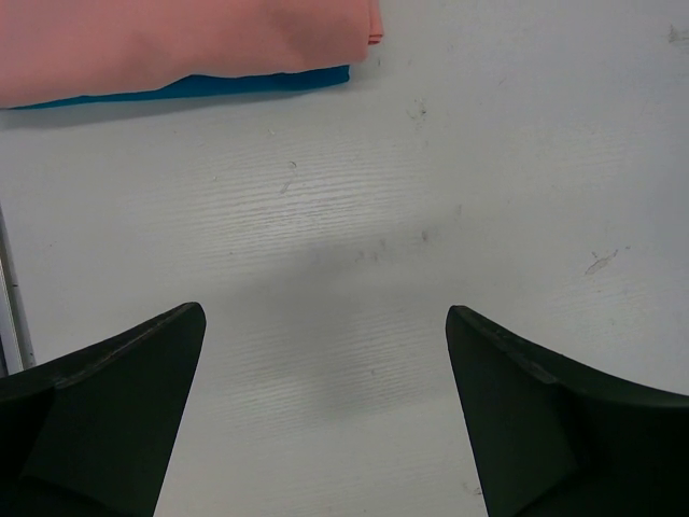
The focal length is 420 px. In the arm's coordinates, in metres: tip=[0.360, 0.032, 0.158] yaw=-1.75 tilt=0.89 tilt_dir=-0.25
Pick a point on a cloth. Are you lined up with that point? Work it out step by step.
Cloth: pixel (66, 49)
Where the gripper would land, going straight down: (315, 291)
Error right in the image ≈ -0.131 m
Error up in the image ≈ 0.129 m
Image right, in the arm's axes = (cos(yaw), sin(yaw)) = (cos(-1.75), sin(-1.75)) = (-0.178, -0.984)
Image up, in the arm's axes = (-sin(yaw), cos(yaw)) = (0.984, -0.178)
Move = error right * image right + error up * image up = -0.131 * (-0.178, -0.984) + 0.129 * (0.984, -0.178) = (0.150, 0.106) m
Goal = tip + move = (0.360, 0.032) + (0.150, 0.106) = (0.510, 0.138) m
Length of the move = sqrt(0.150^2 + 0.106^2) = 0.184 m
Lined up (within 0.02 m)? 0.184 >= 0.02, so no
